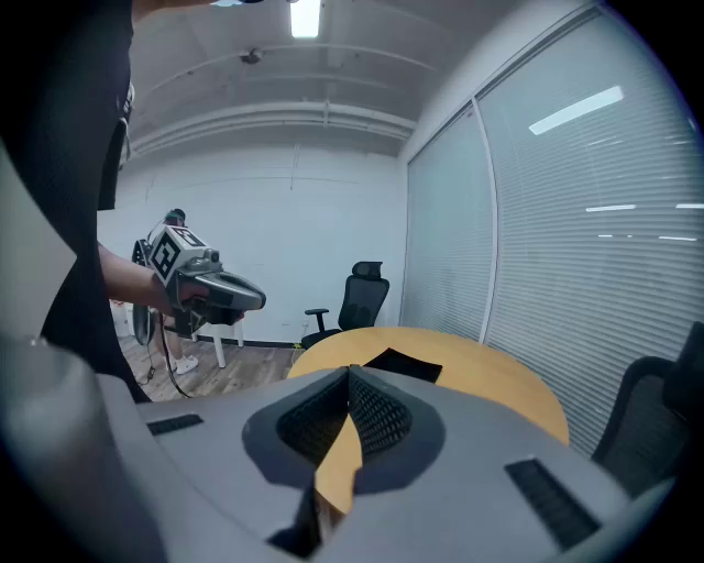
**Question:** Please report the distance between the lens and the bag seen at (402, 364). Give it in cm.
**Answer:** 59.5

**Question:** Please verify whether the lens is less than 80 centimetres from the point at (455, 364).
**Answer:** Yes

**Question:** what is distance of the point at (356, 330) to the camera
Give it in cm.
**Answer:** 94.2

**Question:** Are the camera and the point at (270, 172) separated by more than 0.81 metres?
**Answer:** Yes

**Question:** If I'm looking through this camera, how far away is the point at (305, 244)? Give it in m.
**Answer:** 1.836

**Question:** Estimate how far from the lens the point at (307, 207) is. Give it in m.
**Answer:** 1.791

